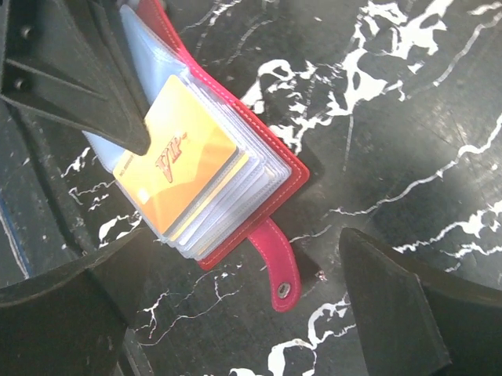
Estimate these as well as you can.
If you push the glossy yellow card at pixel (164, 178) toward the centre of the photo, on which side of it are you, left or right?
left
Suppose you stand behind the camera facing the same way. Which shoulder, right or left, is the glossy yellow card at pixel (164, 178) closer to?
left
